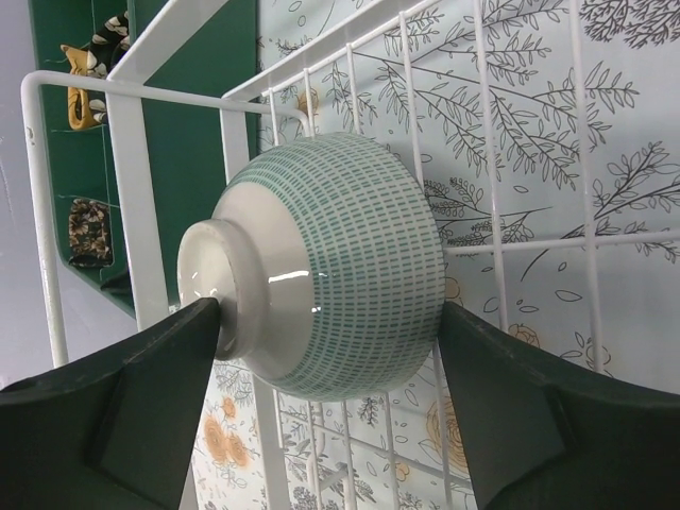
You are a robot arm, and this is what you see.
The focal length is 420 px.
**Question:** For my lab report, what is the width of the pale green dashed ceramic bowl? Answer in a sentence.
**Answer:** It's about 7.7 cm across.

**Question:** Find the distance between the pale green dashed ceramic bowl and the camera. Tell me briefly.
**Answer:** Around 12.7 cm.

**Question:** Looking at this photo, what's the depth of the dark green plastic compartment tray? Tell me briefly.
**Answer:** Around 24.5 cm.

